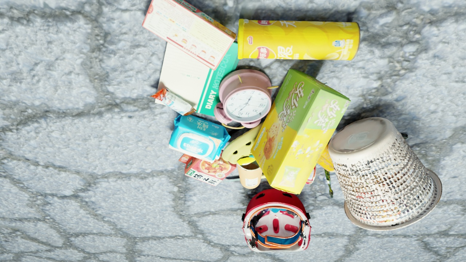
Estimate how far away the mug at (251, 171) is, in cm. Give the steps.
Opposite edges: (249, 157), (249, 189)
True size across the line of sight ≈ 8.8 cm
Apparent size = 189 - 157 = 32 px
Focal length ≈ 330 px
Distance = focal length × true size / apparent size = 330 × 8.8 / 32 = 90.8 cm
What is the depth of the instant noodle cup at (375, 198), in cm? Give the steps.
Opposite edges: (344, 197), (406, 197)
True size across the line of sight ≈ 18.1 cm
Apparent size = 406 - 344 = 62 px
Distance = focal length × true size / apparent size = 330 × 18.1 / 62 = 96.3 cm
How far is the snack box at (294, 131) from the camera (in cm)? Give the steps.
Opposite edges: (321, 82), (270, 185)
True size across the line of sight ≈ 23.3 cm
Apparent size = √((321 - 270)² + (185 - 82)²) = 115 px
Distance = focal length × true size / apparent size = 330 × 23.3 / 115 = 66.9 cm
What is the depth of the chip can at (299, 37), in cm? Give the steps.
Opposite edges: (237, 38), (359, 41)
True size across the line of sight ≈ 22.4 cm
Apparent size = √((359 - 237)² + (41 - 38)²) = 122 px
Distance = focal length × true size / apparent size = 330 × 22.4 / 122 = 60.6 cm
